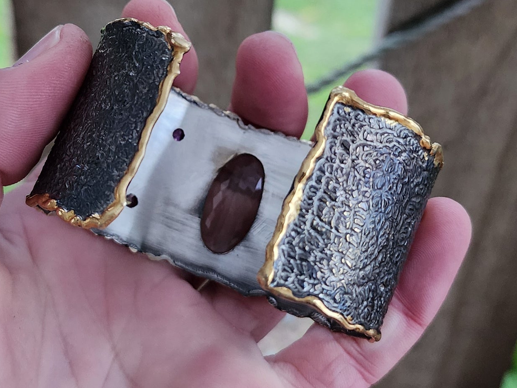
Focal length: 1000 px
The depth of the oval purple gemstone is 15.4 centimetres.
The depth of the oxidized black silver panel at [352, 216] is 13.6 centimetres.
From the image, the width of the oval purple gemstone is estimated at 0.8 centimetres.
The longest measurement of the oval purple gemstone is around 1.6 centimetres.
